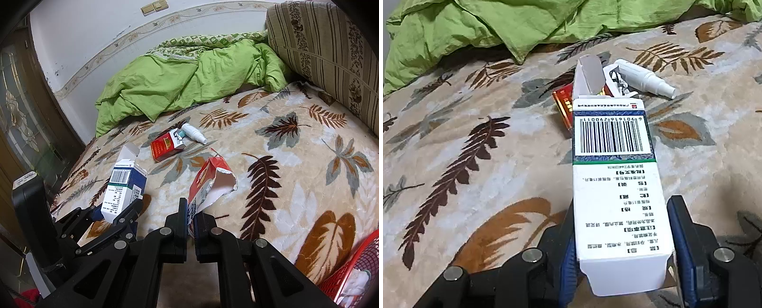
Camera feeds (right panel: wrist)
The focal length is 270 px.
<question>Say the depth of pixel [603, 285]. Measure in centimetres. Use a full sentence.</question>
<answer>The range from the camera to pixel [603, 285] is 8.9 cm.</answer>
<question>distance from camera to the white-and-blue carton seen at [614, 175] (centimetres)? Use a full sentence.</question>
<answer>Looking through the camera, the white-and-blue carton seen at [614, 175] is about 10.3 cm away.</answer>
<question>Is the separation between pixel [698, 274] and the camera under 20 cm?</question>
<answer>Yes</answer>
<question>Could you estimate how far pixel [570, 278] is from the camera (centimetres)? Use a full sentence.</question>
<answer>From the viewpoint of this photo, pixel [570, 278] is 8.1 cm away.</answer>
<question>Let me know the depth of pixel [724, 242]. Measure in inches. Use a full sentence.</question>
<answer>The distance from the camera to pixel [724, 242] is 6.2 in.</answer>
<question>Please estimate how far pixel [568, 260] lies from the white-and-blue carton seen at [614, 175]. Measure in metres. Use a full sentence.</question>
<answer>The white-and-blue carton seen at [614, 175] lies at a distance from pixel [568, 260] of about 0.037 m.</answer>
